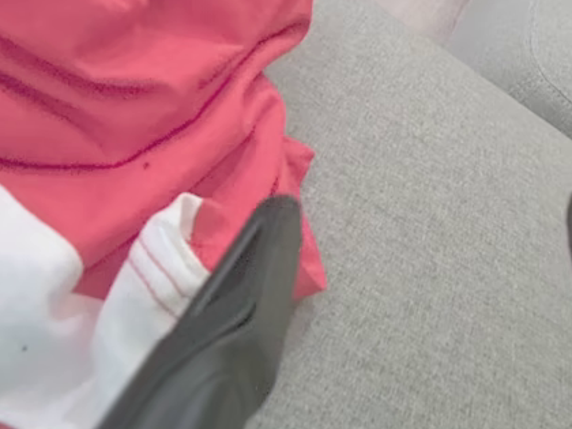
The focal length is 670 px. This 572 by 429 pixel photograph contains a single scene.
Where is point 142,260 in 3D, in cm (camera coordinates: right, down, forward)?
(-3.1, 1.0, 16.3)

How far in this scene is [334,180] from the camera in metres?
0.26

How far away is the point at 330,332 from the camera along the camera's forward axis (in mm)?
218

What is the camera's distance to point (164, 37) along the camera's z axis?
0.696ft

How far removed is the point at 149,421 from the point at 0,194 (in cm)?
11.4

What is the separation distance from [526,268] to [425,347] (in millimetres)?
79

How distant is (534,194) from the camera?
0.33 m

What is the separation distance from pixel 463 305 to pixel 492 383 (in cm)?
3.2

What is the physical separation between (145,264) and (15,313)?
0.03m

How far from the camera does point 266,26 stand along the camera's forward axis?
0.24m

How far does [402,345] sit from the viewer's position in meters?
0.23

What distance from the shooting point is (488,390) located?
0.23 metres

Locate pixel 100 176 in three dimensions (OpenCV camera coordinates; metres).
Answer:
(-0.048, -0.010, 0.189)

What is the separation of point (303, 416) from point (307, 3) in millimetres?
158

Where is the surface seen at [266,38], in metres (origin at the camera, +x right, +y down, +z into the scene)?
(-0.007, -0.065, 0.248)

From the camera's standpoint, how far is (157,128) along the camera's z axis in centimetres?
19.8

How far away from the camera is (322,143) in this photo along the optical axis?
0.28 metres

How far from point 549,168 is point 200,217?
0.26m
